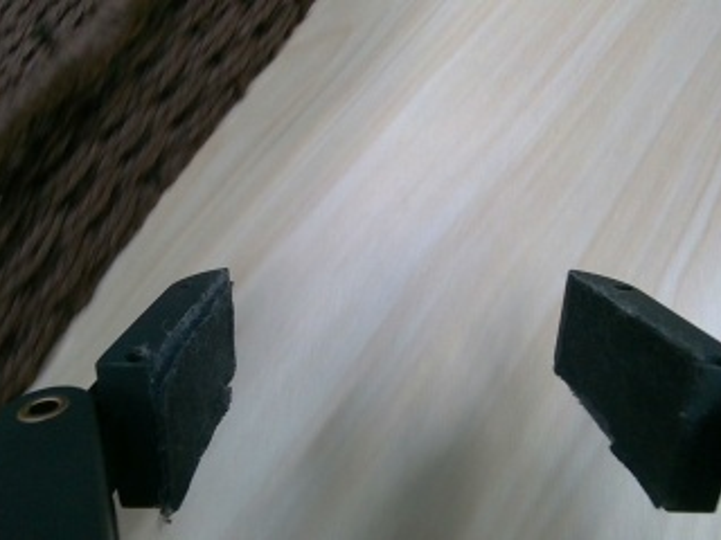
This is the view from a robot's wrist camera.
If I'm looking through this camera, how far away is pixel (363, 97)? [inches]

7.5 inches

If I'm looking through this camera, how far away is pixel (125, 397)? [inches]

2.6 inches

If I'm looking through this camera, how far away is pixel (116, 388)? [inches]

2.6 inches

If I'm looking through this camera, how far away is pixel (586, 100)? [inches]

7.1 inches

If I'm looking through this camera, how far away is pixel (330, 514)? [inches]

4.9 inches

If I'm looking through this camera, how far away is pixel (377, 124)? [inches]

7.3 inches

